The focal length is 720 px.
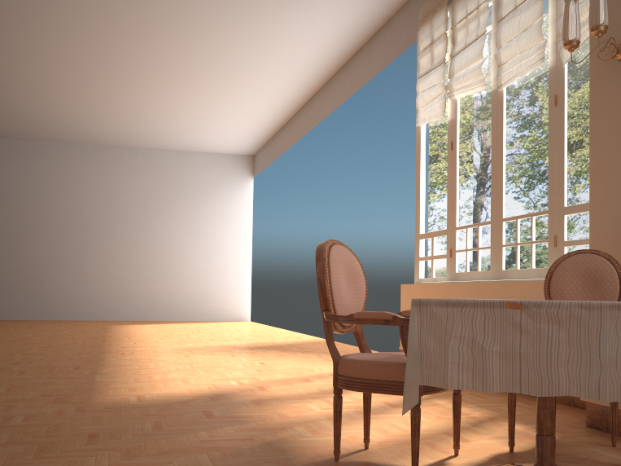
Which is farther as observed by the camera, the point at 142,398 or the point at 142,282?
the point at 142,282

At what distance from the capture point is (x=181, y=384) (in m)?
5.36

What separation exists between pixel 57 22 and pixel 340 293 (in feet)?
24.6

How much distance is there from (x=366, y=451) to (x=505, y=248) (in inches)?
118

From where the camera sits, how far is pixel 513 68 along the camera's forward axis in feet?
18.4

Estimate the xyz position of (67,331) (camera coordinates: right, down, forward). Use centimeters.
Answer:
(-403, 163, 1204)

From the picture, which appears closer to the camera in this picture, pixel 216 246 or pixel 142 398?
pixel 142 398

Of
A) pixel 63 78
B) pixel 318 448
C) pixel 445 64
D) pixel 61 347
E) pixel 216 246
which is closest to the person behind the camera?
pixel 318 448

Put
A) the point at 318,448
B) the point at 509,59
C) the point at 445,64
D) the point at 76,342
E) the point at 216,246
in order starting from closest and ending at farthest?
the point at 318,448 < the point at 509,59 < the point at 445,64 < the point at 76,342 < the point at 216,246

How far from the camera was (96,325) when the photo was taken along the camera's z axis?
46.4 ft

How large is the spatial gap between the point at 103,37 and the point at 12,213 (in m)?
7.85

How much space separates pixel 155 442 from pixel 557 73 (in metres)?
3.70

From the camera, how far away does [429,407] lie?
14.4 feet

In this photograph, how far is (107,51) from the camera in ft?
33.5

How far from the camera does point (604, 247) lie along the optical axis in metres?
3.73

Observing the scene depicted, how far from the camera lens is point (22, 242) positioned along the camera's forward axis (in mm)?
16132

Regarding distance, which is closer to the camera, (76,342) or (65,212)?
(76,342)

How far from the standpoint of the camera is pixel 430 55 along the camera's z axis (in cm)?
719

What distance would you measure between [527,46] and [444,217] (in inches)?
75.8

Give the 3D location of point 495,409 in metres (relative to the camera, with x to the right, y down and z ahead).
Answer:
(1.13, 1.08, 4.35)

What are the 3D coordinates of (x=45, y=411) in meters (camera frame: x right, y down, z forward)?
(-1.50, 1.01, 4.10)

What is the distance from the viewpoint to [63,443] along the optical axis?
127 inches

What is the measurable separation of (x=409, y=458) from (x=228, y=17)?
22.9 feet
